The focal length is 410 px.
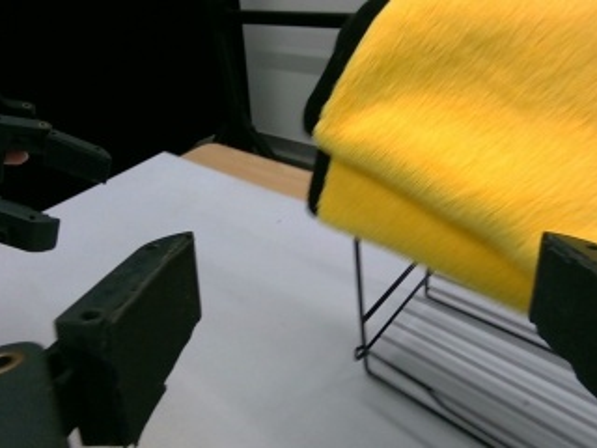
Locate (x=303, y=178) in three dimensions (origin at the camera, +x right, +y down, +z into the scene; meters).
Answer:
(0.008, -0.073, 0.647)

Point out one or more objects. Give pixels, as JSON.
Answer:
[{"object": "cloth", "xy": [530, 140]}]

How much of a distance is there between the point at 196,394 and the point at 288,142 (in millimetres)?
1757

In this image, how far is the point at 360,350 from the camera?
32.1 centimetres

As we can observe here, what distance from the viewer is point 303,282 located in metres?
0.438

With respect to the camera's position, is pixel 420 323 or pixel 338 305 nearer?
pixel 420 323

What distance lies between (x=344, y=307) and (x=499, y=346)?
14.5 centimetres

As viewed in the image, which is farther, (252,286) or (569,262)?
(252,286)

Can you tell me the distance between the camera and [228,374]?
0.358 metres

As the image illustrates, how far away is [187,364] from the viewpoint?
37.3 cm

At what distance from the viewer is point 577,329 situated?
0.080 m

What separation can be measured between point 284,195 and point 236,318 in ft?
0.819

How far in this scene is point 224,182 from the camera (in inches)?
25.39

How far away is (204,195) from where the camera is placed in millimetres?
620

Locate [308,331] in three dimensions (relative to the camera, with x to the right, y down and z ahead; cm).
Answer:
(1.0, 10.2, 38.4)

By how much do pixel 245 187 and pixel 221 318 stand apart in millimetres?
257

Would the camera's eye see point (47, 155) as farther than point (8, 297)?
No

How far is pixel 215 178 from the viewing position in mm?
660
